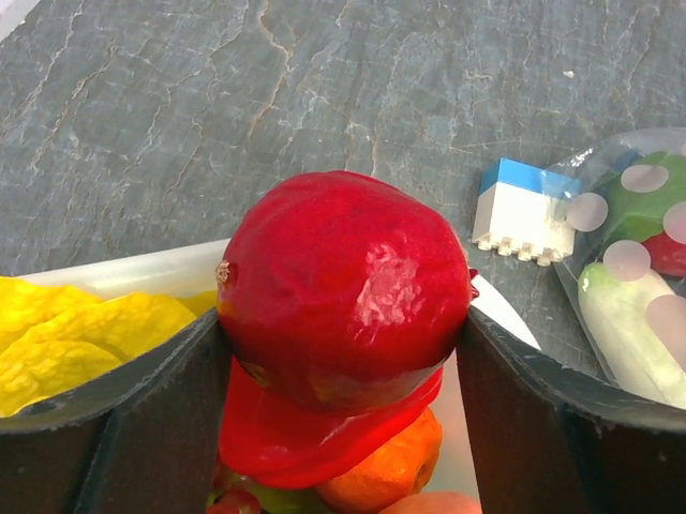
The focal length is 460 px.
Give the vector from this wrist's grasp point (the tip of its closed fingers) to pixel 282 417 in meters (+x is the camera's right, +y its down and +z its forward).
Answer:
(-0.022, 0.037, 0.014)

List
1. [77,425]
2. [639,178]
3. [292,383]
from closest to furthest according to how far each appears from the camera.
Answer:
[77,425] < [292,383] < [639,178]

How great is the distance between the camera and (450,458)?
0.815 feet

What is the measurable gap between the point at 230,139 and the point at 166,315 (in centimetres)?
19.3

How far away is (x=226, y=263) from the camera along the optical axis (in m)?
0.124

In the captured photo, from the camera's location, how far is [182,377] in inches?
3.56

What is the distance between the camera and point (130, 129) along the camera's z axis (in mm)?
328

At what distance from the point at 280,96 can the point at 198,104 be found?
6.0 cm

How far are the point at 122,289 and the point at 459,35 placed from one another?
0.341m

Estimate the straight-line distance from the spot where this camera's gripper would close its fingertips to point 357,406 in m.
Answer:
0.032

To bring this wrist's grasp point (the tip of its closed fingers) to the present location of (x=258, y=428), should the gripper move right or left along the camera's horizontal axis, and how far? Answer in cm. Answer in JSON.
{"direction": "left", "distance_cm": 3.0}

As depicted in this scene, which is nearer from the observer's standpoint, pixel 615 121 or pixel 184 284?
pixel 184 284

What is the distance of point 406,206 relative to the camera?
121 millimetres

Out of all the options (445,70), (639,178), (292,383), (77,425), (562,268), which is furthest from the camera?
(445,70)

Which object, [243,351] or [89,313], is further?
[89,313]

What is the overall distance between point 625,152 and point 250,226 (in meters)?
0.297

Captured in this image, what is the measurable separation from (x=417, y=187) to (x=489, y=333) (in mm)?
247

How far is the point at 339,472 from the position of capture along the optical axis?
171mm

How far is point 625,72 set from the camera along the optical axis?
15.87 inches

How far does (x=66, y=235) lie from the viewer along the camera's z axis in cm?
30.7

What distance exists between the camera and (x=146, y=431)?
7.8 cm

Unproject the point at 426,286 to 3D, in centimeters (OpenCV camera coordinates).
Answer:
(2.1, 0.7, 11.5)

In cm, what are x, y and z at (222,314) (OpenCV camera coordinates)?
(-3.3, 1.6, 12.6)

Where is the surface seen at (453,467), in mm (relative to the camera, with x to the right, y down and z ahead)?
(60, 113, 247)

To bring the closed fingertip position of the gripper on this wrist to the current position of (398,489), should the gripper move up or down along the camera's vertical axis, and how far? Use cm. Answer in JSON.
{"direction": "down", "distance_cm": 8.7}

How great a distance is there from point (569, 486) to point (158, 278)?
0.501 feet

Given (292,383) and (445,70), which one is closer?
(292,383)
